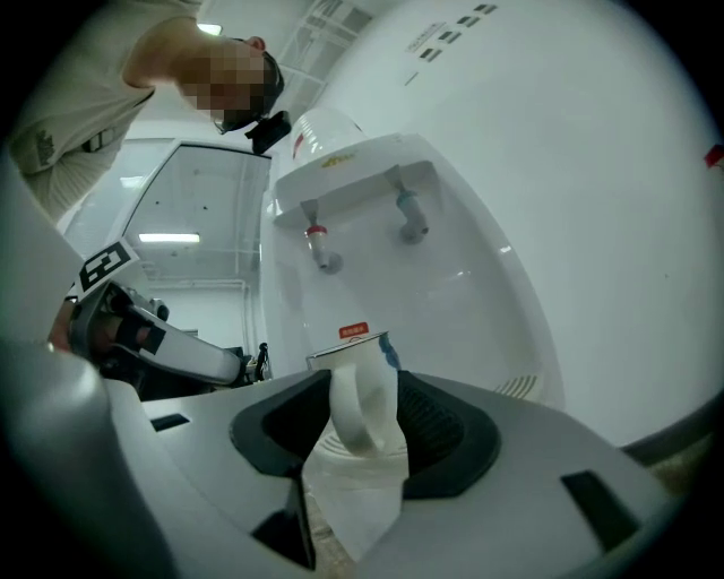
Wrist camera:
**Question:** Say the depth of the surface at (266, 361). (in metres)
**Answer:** 3.038

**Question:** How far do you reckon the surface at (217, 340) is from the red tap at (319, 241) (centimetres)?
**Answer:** 474.3

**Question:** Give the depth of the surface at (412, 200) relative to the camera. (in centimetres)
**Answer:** 16.3

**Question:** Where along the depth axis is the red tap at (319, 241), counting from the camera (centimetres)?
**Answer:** 17.5

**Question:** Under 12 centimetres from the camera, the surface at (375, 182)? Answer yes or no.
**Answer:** No

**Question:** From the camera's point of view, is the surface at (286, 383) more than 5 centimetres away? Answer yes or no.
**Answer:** Yes

